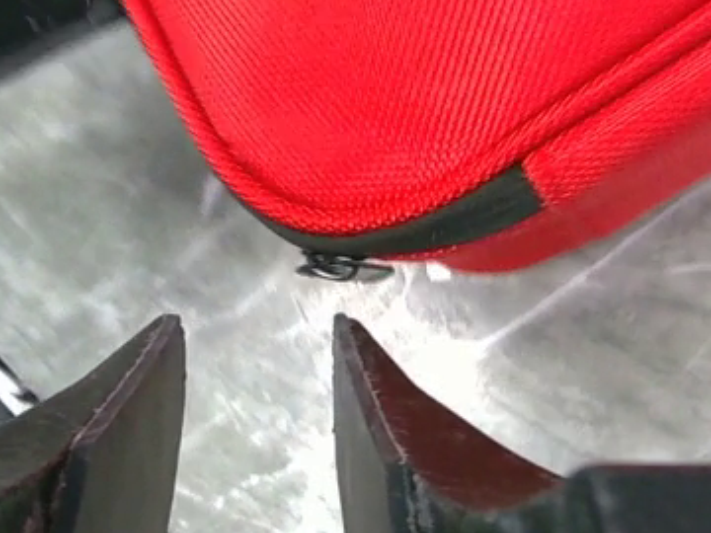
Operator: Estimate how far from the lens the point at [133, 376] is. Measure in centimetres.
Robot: 10.9 centimetres
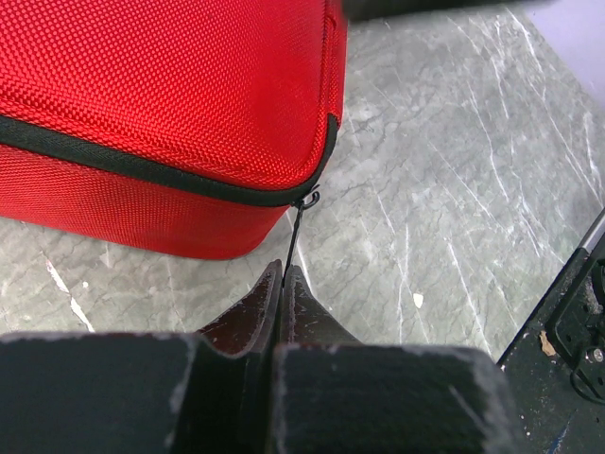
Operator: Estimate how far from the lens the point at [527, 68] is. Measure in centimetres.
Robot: 43.2 centimetres
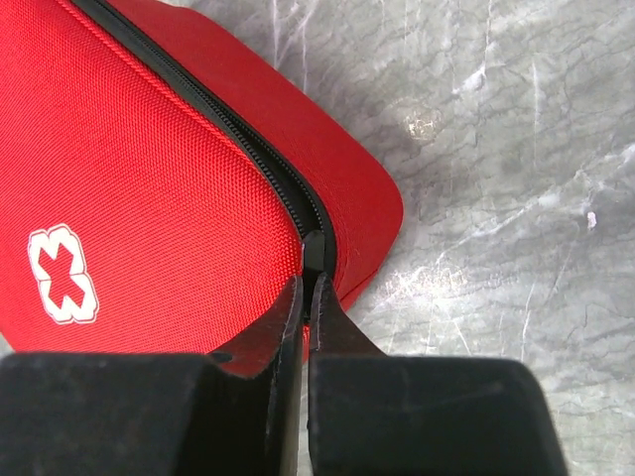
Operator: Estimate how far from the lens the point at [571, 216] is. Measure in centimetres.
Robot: 17.8 centimetres
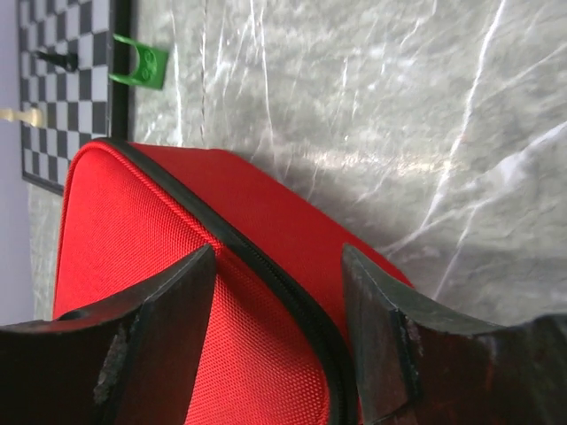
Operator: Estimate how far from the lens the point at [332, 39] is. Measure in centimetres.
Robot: 21.5 centimetres
